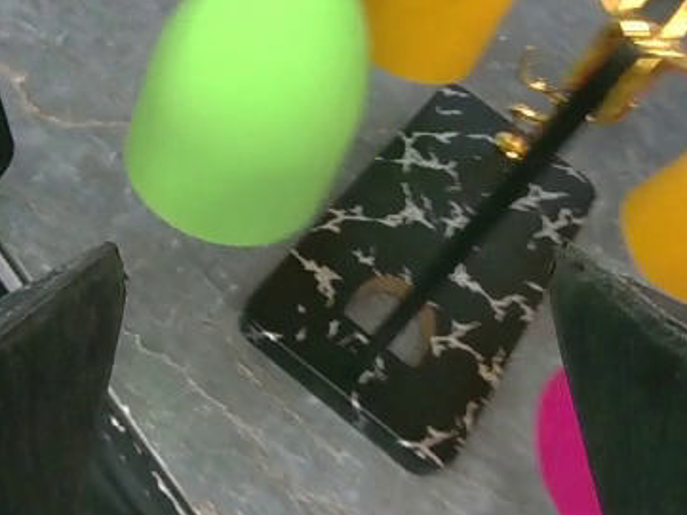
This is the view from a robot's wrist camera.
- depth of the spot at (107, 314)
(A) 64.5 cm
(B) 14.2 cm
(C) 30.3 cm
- (B) 14.2 cm
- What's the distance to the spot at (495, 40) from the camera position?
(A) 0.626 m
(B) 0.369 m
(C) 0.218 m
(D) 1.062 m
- (A) 0.626 m
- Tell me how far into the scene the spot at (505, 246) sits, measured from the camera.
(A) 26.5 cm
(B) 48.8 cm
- (B) 48.8 cm
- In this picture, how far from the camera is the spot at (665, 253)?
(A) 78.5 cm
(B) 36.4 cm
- (B) 36.4 cm
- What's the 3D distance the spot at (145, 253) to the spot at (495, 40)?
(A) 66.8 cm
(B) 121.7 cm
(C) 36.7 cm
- (C) 36.7 cm
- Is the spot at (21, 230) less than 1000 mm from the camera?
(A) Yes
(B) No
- (A) Yes
